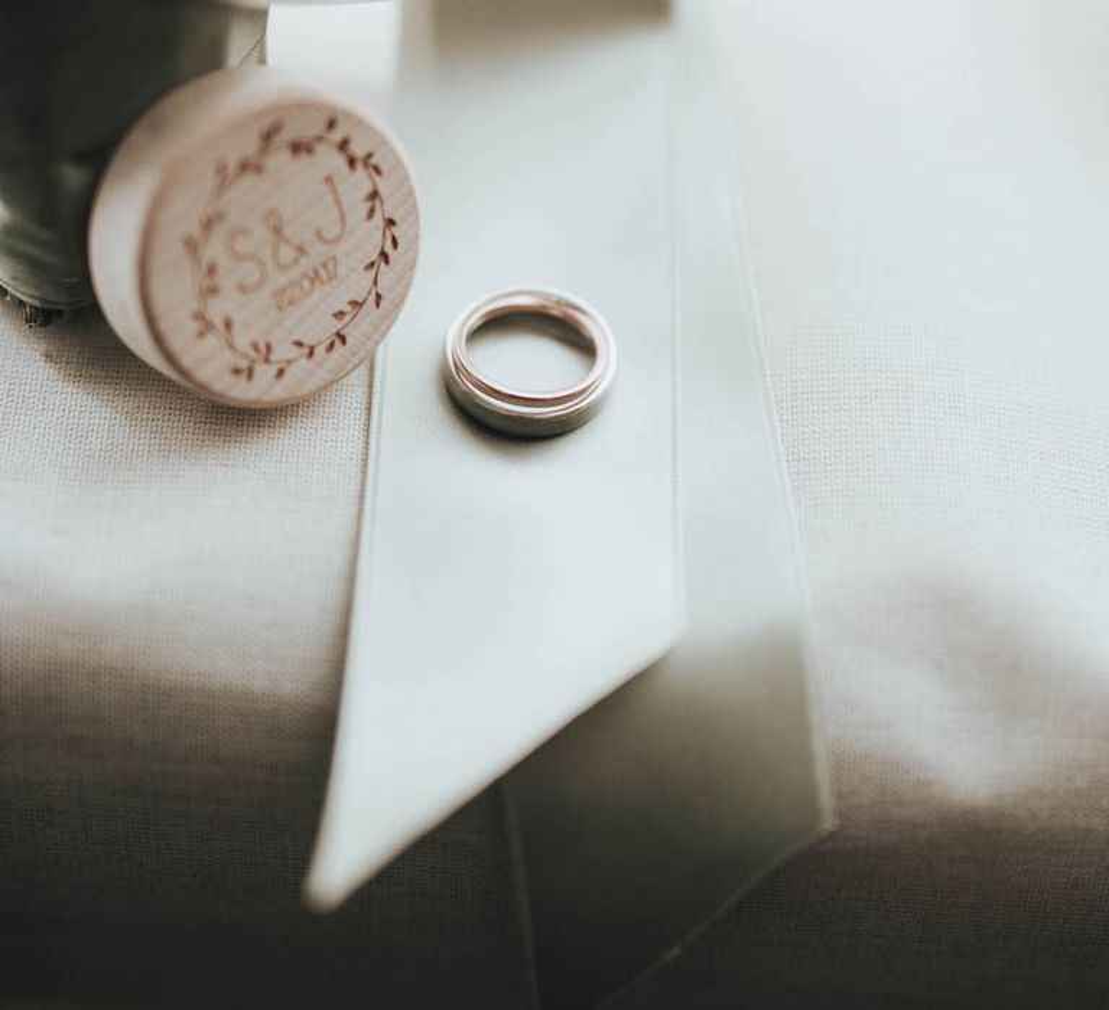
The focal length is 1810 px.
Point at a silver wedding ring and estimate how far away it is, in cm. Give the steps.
Location: (523, 401)
Edges: (444, 374), (615, 362)
Size in the image = √((615 - 444)² + (374 - 362)²) = 171 px
Real size ≈ 2.4 cm
Distance = focal length · real size / size in the image = 1810 · 2.4 / 171 = 25.4 cm
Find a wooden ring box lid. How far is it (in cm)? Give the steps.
Location: (253, 237)
Edges: (195, 390), (311, 84)
Size in the image = √((311 - 195)² + (390 - 84)²) = 327 px
Real size ≈ 4.2 cm
Distance = focal length · real size / size in the image = 1810 · 4.2 / 327 = 23.2 cm
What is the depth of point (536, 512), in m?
0.243
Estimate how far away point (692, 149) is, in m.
0.288
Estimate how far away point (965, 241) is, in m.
0.277
